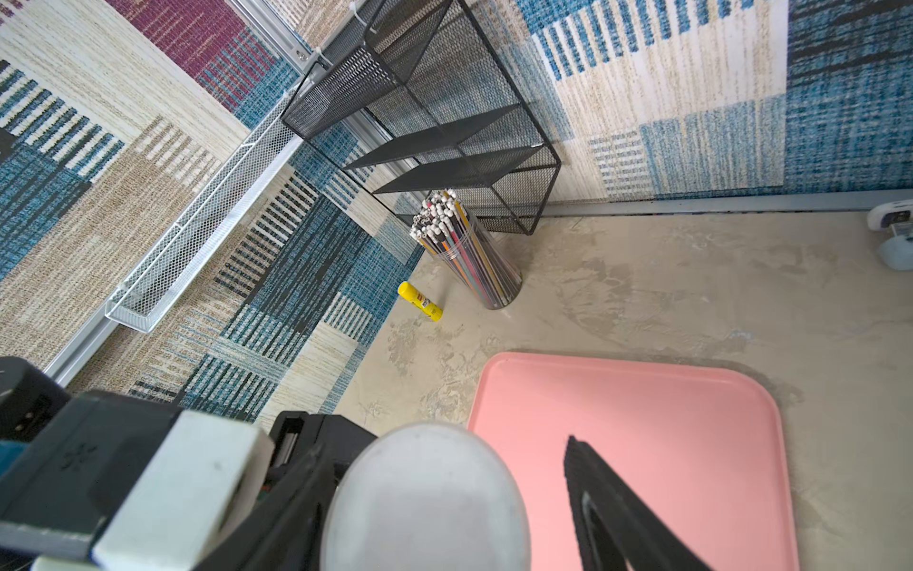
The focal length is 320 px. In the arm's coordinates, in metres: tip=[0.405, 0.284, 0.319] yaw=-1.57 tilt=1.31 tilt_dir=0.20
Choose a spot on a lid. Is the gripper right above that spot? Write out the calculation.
Lid: pixel (424, 498)
Going straight down, the gripper lands at: (456, 467)
Error right in the picture ≈ -0.009 m
Error up in the picture ≈ -0.007 m
Picture right, in the arm's axes = (cos(yaw), sin(yaw)) = (cos(-1.57), sin(-1.57)) = (0.001, -1.000)
Picture up, in the arm's axes = (-sin(yaw), cos(yaw)) = (1.000, 0.001)
Move = error right × picture right + error up × picture up = -0.009 × (0.001, -1.000) + (-0.007) × (1.000, 0.001) = (-0.007, 0.009) m
New position = tip + move = (0.405, 0.284) + (-0.007, 0.009) = (0.398, 0.293) m
Length of the move = √((-0.007)² + 0.009²) = 0.011 m
Lined up (within 0.02 m)? 0.011 < 0.02, so yes
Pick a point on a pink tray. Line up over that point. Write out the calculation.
Pink tray: pixel (643, 419)
Going straight down, the gripper lands at: (456, 467)
Error right in the picture ≈ 0.025 m
Error up in the picture ≈ 0.108 m
Picture right, in the arm's axes = (cos(yaw), sin(yaw)) = (cos(-1.57), sin(-1.57)) = (0.001, -1.000)
Picture up, in the arm's axes = (-sin(yaw), cos(yaw)) = (1.000, 0.001)
Move = error right × picture right + error up × picture up = 0.025 × (0.001, -1.000) + 0.108 × (1.000, 0.001) = (0.108, -0.025) m
New position = tip + move = (0.405, 0.284) + (0.108, -0.025) = (0.513, 0.259) m
Length of the move = √(0.108² + (-0.025)²) = 0.111 m
Lined up before the move (within 0.02 m)? 0.111 ≥ 0.02, so no
